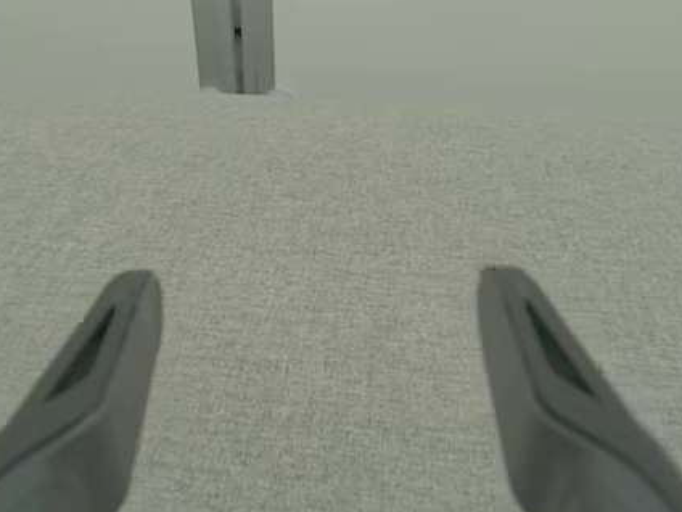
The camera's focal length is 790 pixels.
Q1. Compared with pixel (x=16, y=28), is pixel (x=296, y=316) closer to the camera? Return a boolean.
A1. true

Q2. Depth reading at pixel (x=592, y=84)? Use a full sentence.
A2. The depth of pixel (x=592, y=84) is 74.4cm.

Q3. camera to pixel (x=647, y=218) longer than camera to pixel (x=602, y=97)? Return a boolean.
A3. false

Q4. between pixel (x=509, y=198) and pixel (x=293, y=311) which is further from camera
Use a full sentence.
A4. For pixel (x=509, y=198) versus pixel (x=293, y=311), the deeper object is pixel (x=509, y=198).

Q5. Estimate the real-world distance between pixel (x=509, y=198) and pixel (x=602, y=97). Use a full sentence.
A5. Measured point to point, pixel (x=509, y=198) and pixel (x=602, y=97) are 44.4cm apart.

